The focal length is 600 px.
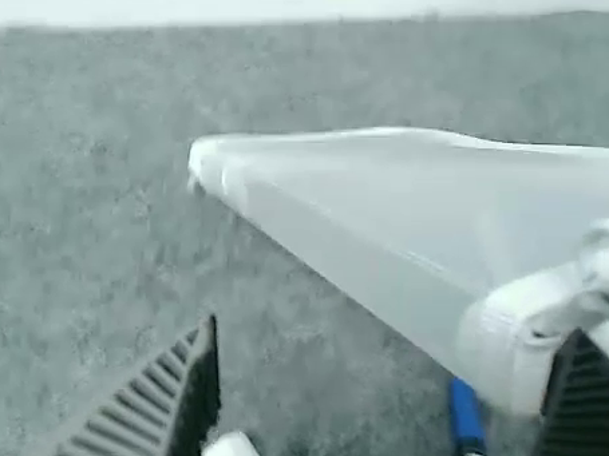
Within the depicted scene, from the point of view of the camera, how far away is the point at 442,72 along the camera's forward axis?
17.52 inches

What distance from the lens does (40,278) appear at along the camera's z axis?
0.295 meters

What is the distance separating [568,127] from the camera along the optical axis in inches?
15.94

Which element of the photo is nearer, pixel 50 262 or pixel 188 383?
pixel 188 383

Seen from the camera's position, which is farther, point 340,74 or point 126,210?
point 340,74

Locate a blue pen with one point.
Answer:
(470, 447)

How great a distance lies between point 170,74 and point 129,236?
6.26 inches

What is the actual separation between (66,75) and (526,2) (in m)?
0.368

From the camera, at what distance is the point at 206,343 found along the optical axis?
0.393 ft

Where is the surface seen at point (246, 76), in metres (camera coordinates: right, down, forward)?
(-0.041, -0.107, 0.431)

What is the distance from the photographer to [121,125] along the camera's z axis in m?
0.382

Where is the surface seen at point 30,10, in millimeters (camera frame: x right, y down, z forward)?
(-212, -168, 465)

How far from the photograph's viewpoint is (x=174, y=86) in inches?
16.42

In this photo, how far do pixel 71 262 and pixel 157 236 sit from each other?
45 mm

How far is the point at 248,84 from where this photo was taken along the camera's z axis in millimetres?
425

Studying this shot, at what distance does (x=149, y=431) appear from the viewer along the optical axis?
0.091 metres

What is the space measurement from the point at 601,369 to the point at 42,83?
0.409 m

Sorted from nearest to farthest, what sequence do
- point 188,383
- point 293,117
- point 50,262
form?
point 188,383, point 50,262, point 293,117
